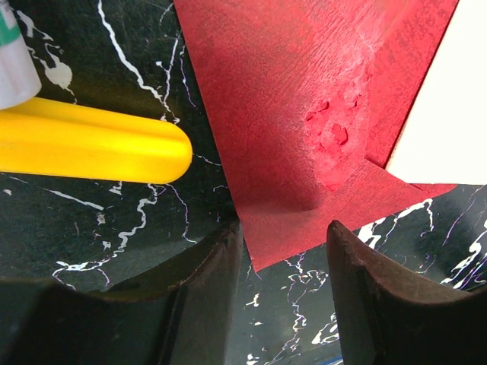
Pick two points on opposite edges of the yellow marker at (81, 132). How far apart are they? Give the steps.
Actual span ≈ 1.8 cm
Edge pixels: (78, 176), (84, 107)
Span in the image = sqrt((84 - 78)^2 + (176 - 107)^2) = 69 px
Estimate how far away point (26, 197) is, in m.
0.102
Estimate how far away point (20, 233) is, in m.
0.110
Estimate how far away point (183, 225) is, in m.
0.138
